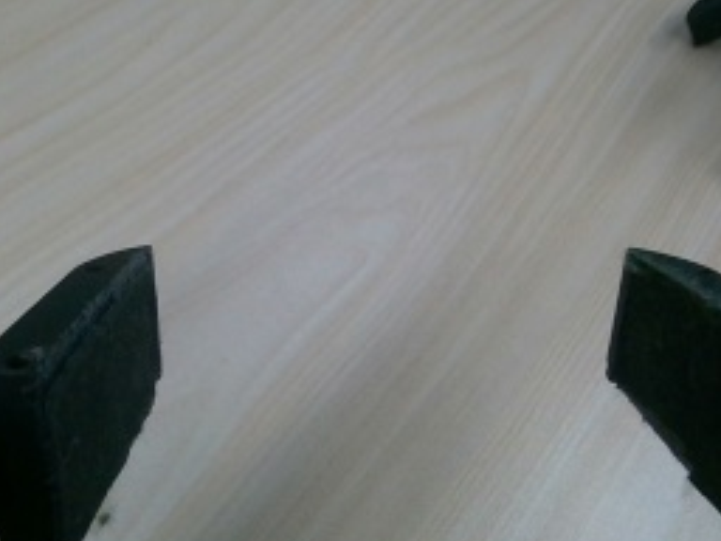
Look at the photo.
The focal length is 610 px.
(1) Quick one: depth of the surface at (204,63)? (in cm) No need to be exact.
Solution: 26cm
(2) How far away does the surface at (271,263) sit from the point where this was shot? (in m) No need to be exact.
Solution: 0.21m
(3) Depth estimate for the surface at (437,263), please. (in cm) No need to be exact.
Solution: 22cm
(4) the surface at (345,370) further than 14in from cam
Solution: No
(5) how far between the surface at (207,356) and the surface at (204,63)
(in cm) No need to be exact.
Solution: 13cm
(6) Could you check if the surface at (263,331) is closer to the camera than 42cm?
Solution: Yes
